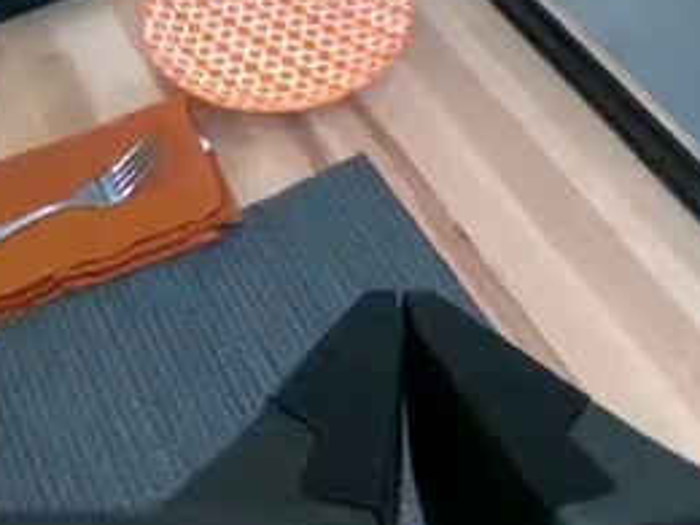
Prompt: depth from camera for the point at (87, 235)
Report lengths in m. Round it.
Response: About 0.58 m from the camera.

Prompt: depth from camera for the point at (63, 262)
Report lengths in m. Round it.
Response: About 0.57 m from the camera.

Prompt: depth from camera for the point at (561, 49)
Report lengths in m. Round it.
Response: About 0.66 m from the camera.

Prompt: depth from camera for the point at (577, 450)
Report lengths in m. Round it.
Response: About 0.07 m from the camera.

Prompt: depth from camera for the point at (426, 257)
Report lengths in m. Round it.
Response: About 0.58 m from the camera.

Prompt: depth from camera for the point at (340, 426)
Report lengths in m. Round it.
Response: About 0.07 m from the camera.

